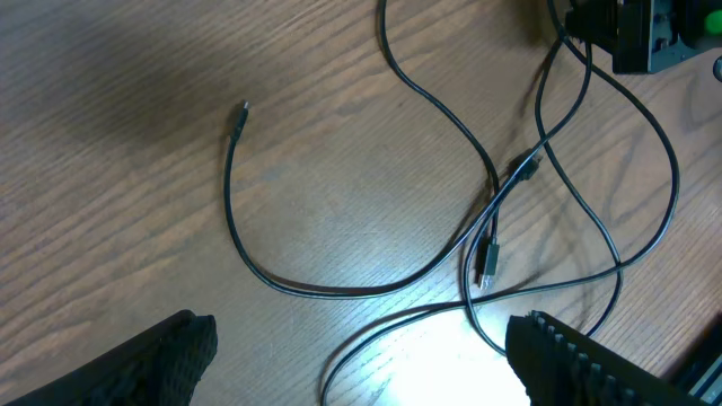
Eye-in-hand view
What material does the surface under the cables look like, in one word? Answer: Wood
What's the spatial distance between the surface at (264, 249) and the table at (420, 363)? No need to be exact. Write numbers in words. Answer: six inches
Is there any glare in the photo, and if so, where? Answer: Yes, there is a bright glare near the bottom, between the two gripper fingers.
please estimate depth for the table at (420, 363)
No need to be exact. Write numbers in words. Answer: twelve inches
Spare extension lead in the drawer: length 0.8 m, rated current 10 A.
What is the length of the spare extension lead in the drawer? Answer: The spare extension lead is 0.8 m long.
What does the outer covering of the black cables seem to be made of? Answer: Flexible plastic or rubber
